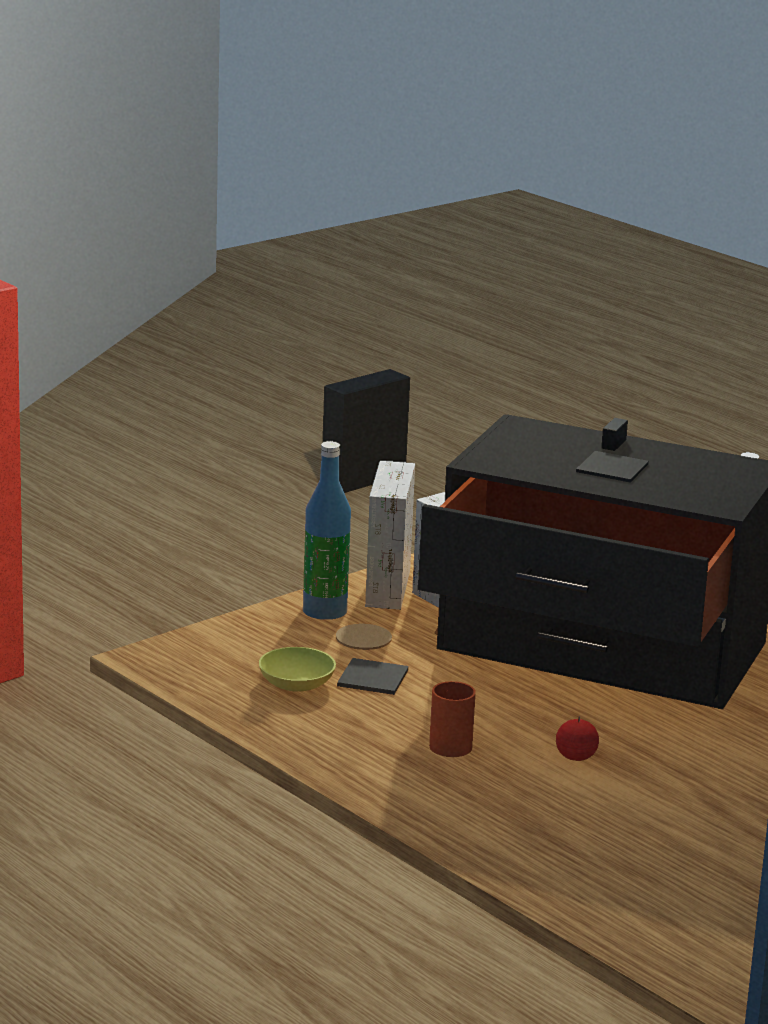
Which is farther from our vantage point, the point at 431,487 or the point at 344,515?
the point at 431,487

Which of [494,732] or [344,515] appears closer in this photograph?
[494,732]

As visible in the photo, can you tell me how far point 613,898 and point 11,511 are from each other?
2.79 metres

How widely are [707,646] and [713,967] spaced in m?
0.76

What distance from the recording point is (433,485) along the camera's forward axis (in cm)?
730.9

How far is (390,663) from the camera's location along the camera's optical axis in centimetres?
401.5

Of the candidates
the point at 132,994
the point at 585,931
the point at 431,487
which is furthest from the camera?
the point at 431,487

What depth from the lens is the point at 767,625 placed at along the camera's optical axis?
4.15 m

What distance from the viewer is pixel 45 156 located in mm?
7629

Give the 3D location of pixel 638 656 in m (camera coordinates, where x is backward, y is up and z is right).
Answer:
(-3.936, -0.229, 0.404)

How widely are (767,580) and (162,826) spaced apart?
1818 mm

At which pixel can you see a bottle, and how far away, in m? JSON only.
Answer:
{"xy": [327, 542], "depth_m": 4.124}

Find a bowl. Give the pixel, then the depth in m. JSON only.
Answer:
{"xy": [297, 668], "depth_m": 3.984}

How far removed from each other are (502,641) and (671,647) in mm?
284

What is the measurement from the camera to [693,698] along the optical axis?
3.92m

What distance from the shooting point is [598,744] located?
147.17 inches

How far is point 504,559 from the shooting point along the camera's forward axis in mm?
3816

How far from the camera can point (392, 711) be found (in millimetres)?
3874

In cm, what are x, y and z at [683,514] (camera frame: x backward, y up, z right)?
(-383.5, -0.4, 46.3)
